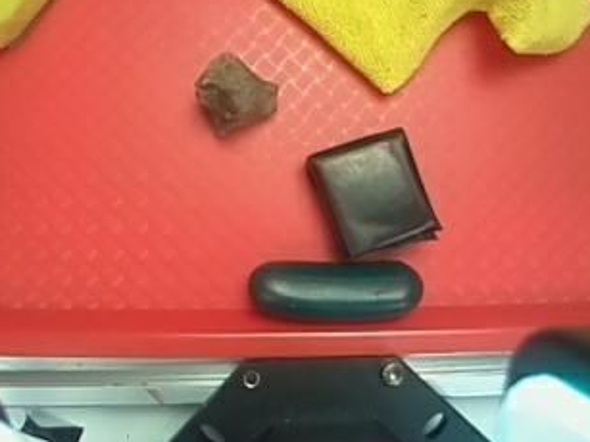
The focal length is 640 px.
**What's the as-the-crow-flies distance from pixel (54, 245) to pixel (448, 70)?
Options: 7.8 inches | 4.7 inches**
7.8 inches

**What's the as-the-crow-flies distance from pixel (279, 125) to pixel (575, 45)?
Options: 8.3 inches | 4.0 inches | 11.9 inches | 5.8 inches**
5.8 inches

**What's the as-the-crow-flies distance from pixel (312, 177) to pixel (85, 145)?
Options: 2.1 inches | 4.1 inches**
4.1 inches

**Range to pixel (312, 177)?
Options: 11.4 inches | 23.7 inches**
11.4 inches

**From where this photo was taken, how far away is pixel (85, 145)?
Options: 24.4 inches | 11.2 inches | 5.1 inches | 2.4 inches**
11.2 inches

**In this picture, how far from the camera is pixel (279, 125)?
Options: 11.4 inches | 19.5 inches**
11.4 inches

